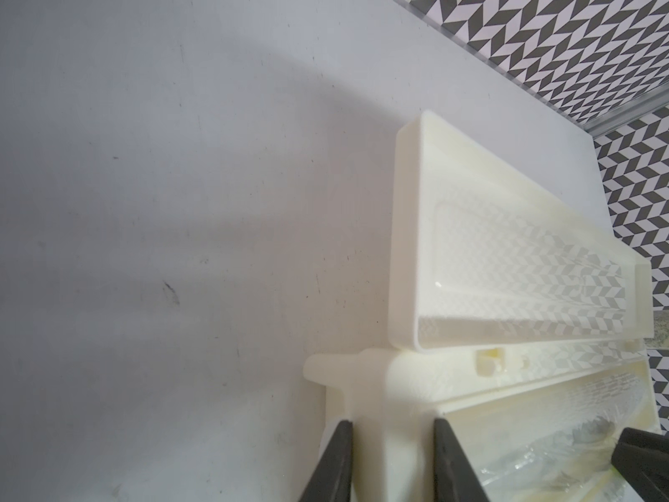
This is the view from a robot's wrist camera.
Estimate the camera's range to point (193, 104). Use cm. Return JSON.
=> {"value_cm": 15.3}
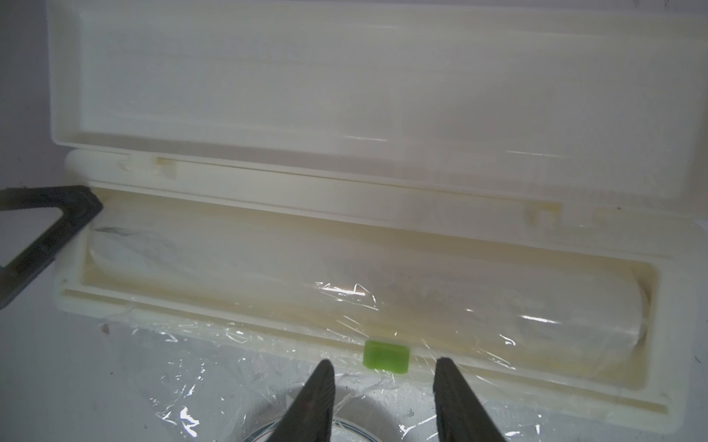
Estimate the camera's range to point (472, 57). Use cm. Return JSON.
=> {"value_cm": 11.4}
